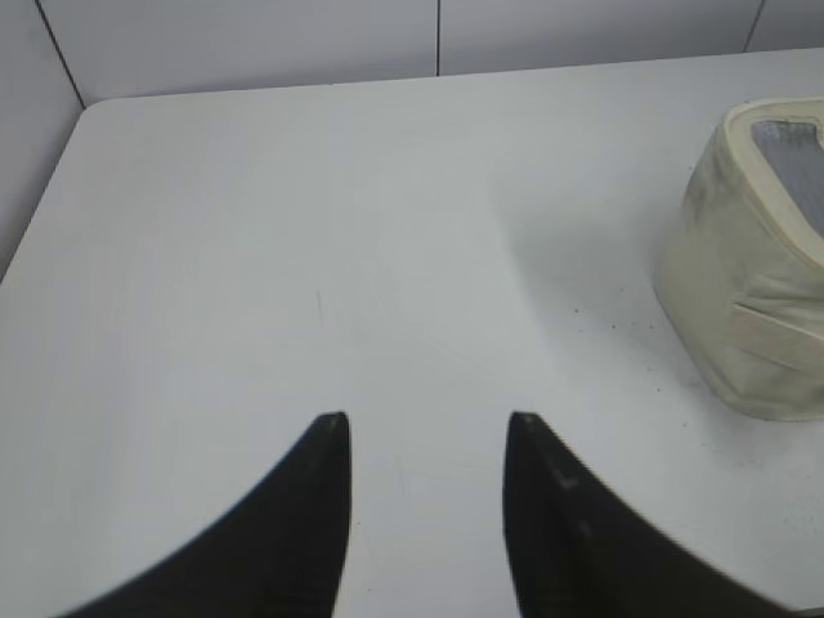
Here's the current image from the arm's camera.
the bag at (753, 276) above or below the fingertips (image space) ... above
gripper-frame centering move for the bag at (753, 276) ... right 17.6 centimeters, down 3.9 centimeters
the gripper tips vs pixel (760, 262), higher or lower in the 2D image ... lower
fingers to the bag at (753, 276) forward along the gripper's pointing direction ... 21.8 centimeters
